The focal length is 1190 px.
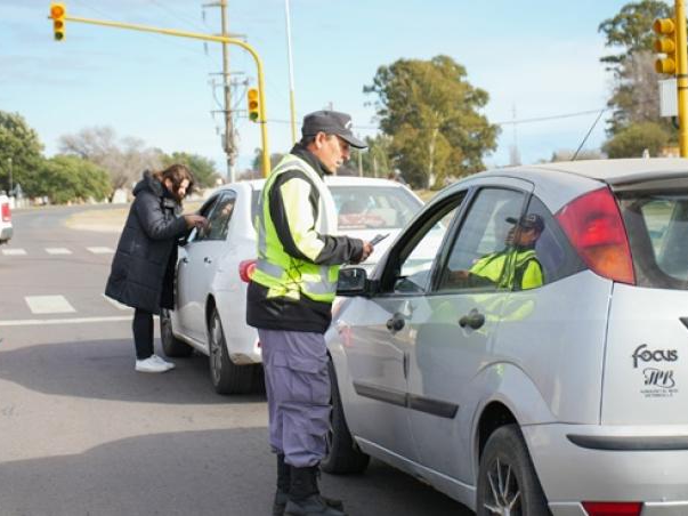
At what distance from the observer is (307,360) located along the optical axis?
550 cm

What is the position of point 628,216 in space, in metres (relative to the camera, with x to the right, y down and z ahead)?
(0.96, -0.14, 4.04)

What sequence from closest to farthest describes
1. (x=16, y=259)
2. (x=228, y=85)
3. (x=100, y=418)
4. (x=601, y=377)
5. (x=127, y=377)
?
1. (x=601, y=377)
2. (x=100, y=418)
3. (x=127, y=377)
4. (x=16, y=259)
5. (x=228, y=85)

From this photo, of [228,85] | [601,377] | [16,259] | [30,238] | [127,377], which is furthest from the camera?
[228,85]

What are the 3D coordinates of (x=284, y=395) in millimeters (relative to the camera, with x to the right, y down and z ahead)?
(-274, 636, 5494)

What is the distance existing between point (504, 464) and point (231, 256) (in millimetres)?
5039

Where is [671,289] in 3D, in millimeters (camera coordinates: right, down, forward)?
(1053, 101, 3870)

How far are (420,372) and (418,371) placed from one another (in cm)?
2

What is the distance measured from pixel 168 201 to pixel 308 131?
5134 mm

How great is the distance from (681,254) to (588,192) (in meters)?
0.39

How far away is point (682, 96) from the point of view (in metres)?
16.6

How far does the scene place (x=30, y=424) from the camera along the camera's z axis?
333 inches

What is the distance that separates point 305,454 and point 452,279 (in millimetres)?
1123

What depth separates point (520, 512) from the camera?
427cm

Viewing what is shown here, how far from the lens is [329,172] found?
5.72 meters

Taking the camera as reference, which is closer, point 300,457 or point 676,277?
point 676,277

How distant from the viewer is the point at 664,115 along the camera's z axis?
17081 millimetres

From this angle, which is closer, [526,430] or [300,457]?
[526,430]

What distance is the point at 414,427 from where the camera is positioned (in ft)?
17.2

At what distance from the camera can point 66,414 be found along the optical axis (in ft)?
28.8

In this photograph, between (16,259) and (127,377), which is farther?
(16,259)

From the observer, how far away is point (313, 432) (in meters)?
5.50

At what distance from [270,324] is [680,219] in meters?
2.08
